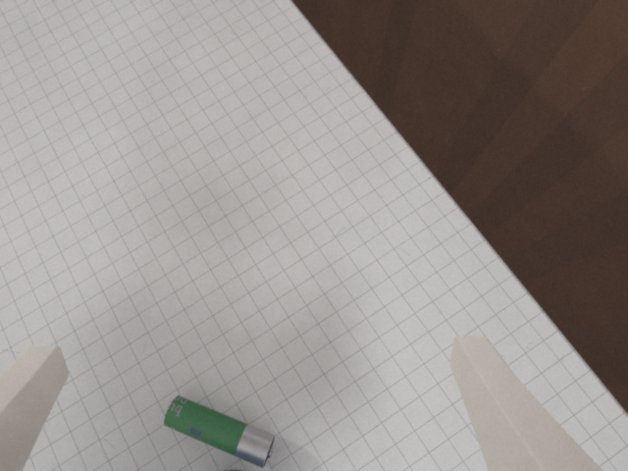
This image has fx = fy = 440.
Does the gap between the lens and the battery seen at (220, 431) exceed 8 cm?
Yep
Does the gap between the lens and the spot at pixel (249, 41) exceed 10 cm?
Yep
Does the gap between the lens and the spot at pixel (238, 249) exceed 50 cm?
Nope
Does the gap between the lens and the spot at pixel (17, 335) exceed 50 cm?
Nope
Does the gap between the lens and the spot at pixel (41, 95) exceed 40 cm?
Nope
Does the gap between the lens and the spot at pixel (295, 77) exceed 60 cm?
Nope
